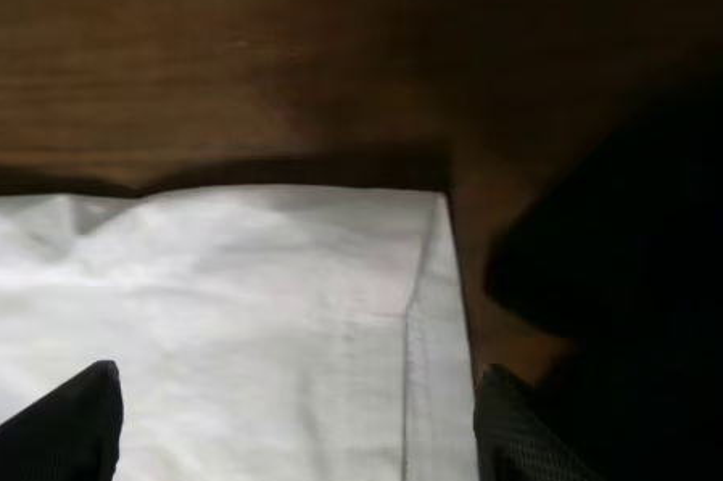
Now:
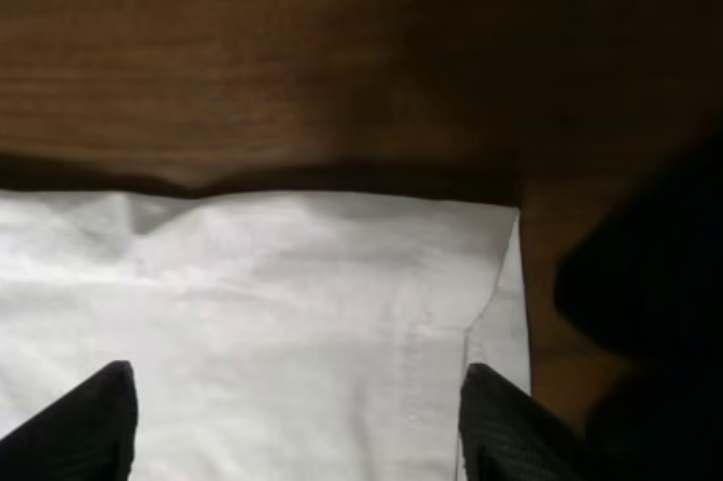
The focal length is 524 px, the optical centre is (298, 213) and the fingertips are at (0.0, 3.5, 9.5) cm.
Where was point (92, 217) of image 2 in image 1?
[37, 220]
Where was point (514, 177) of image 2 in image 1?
[449, 162]
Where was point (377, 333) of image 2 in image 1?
[317, 323]
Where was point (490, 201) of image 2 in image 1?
[415, 187]
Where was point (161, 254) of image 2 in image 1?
[105, 254]
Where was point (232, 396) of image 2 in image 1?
[186, 391]
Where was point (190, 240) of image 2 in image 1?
[132, 238]
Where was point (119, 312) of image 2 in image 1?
[70, 313]
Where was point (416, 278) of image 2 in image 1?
[348, 266]
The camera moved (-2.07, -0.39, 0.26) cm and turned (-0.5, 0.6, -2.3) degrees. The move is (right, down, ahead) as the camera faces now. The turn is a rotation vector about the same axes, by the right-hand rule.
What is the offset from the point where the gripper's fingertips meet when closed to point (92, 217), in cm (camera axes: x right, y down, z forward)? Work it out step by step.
Same point in image 1: (37, 220)
Lens distortion: small
Corrected for the turn = (37, 220) rotated by (0.5, -0.6, 2.3) degrees = (30, 205)
Parallax in x = 30 - 92 = -62 px
Pixels from centre = 30 - 298 = -268 px
Depth = (focal length * move right - pixels from centre * move ahead) / parallax = (524 * (-2.07) - (-268) * 0.26) / (-62) = (-1084.68 - (-69.68)) / (-62) = -1015 / (-62) = 16.4 cm
Right of the camera = (x - centre x) * depth / focal length = (92 - 298) * 16.4 / 524 = -6.4 cm
Down from the camera = (y - centre y) * depth / focal length = (217 - 213) * 16.4 / 524 = 0.1 cm
Offset = (right, down, depth) - fingertips = (-6.4, 0.1, 16.4) - (0.0, 3.5, 9.5) = (-6.4, -3.4, 6.9) cm
Between the fingers? no
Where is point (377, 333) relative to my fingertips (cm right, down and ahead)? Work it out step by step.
Same point in image 1: (317, 323)
Lens distortion: small
Corrected for the turn = (317, 323) rotated by (0.5, -0.6, 2.3) degrees = (307, 319)
Parallax in x = 307 - 377 = -70 px
Pixels from centre = 307 - 298 = 9 px
Depth = (focal length * move right - pixels from centre * move ahead) / parallax = (524 * (-2.07) - 9 * 0.26) / (-70) = (-1084.68 - 2.34) / (-70) = -1087.02 / (-70) = 15.5 cm
Right of the camera = (x - centre x) * depth / focal length = (377 - 298) * 15.5 / 524 = 2.3 cm
Down from the camera = (y - centre y) * depth / focal length = (333 - 213) * 15.5 / 524 = 3.5 cm
Offset = (right, down, depth) - fingertips = (2.3, 3.5, 15.5) - (0.0, 3.5, 9.5) = (2.3, 0.0, 6.0) cm
Between the fingers? no
